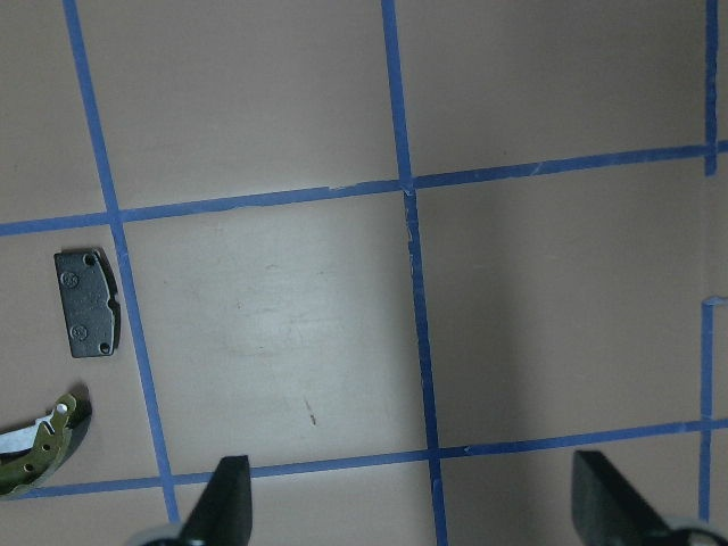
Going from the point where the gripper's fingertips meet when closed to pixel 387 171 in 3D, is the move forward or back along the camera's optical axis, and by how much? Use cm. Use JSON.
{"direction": "forward", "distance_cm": 26.2}

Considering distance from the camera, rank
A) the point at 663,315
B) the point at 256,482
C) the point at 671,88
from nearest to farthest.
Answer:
the point at 671,88
the point at 663,315
the point at 256,482

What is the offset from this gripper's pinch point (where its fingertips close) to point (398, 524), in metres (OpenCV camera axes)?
(0.017, 0.172, 0.324)

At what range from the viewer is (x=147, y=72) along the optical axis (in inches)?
16.04

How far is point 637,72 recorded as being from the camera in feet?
1.337

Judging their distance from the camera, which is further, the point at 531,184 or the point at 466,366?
the point at 466,366

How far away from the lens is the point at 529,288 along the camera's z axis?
44.1 centimetres

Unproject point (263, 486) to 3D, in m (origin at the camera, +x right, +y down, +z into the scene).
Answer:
(-0.094, 0.191, 0.477)

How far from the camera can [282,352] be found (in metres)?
0.452

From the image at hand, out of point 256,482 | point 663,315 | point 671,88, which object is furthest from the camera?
point 256,482

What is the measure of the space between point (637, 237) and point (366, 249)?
0.729ft

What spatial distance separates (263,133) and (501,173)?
192 mm

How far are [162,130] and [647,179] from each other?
1.276 ft

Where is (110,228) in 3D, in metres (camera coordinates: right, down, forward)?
(-0.209, -0.038, 0.431)

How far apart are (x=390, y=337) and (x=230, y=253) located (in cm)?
15.1

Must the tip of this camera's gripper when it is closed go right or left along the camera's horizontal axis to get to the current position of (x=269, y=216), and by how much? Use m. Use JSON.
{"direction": "left", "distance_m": 0.092}

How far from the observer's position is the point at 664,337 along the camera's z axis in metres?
0.449

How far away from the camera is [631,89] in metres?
0.410

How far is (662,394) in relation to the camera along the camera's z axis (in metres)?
0.459

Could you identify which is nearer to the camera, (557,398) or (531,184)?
(531,184)

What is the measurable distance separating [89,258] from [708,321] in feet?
1.701

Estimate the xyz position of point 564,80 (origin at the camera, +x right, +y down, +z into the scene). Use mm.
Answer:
(153, -151, 409)

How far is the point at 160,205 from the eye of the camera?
42.7cm

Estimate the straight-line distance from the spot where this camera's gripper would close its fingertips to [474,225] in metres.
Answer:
0.298

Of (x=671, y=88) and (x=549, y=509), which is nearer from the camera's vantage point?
(x=671, y=88)

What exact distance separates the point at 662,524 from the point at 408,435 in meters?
0.368

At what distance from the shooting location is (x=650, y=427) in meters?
0.465
